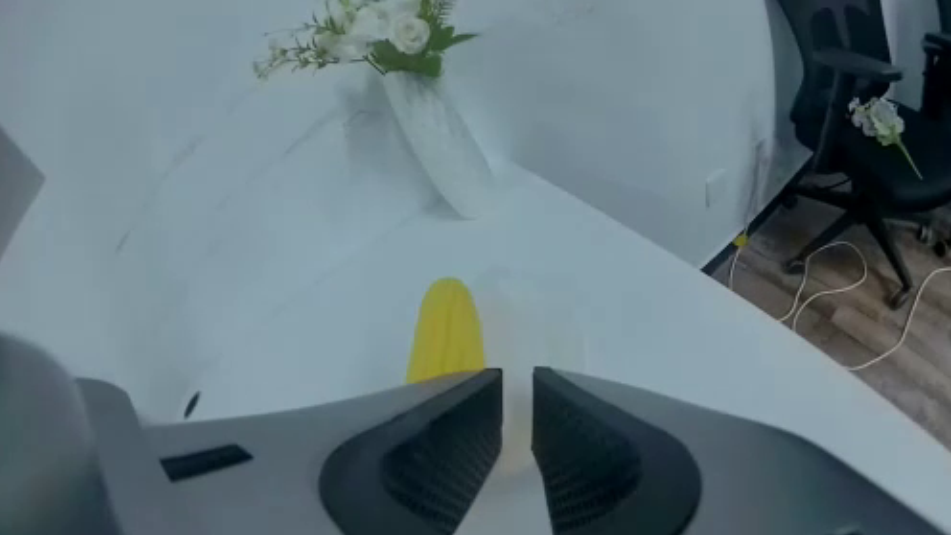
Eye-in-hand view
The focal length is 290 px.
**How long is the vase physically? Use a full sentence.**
In the real world, the longest dimension of the vase is about 20.1 centimeters.

